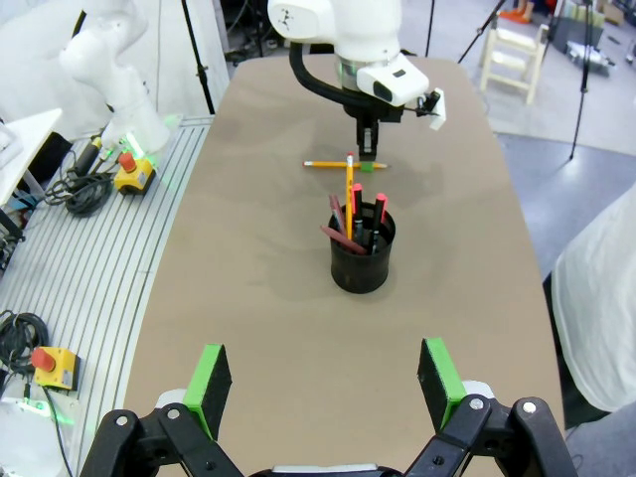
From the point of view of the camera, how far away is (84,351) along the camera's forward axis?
0.601 metres

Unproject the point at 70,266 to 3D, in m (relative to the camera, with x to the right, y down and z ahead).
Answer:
(-0.590, 0.044, 0.716)

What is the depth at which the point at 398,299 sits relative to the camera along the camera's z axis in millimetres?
485

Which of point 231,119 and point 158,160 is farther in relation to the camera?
point 158,160

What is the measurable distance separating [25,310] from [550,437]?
970 mm

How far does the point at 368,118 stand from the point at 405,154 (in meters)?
0.169

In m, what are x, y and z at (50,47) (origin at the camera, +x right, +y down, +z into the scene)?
(-1.370, -1.029, 1.255)

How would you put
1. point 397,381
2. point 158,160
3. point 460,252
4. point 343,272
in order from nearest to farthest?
point 397,381 < point 343,272 < point 460,252 < point 158,160

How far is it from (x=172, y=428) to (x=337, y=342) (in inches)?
15.13

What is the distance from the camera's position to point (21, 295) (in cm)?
67.9

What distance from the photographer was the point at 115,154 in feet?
2.719

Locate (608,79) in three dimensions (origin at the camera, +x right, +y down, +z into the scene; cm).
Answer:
(308.4, -178.9, 260.2)

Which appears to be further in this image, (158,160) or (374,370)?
(158,160)

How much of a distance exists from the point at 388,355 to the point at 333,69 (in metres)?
0.705

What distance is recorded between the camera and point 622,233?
40.1cm

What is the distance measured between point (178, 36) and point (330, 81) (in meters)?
1.297

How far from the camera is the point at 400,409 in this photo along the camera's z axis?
1.321ft

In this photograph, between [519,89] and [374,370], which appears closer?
[374,370]

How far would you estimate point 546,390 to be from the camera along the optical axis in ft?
1.279

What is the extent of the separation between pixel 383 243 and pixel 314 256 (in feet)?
0.356

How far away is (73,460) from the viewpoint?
1.552 ft

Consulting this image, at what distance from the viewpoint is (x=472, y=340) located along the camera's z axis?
0.442 meters

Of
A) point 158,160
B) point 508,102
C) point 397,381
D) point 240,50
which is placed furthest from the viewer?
point 240,50
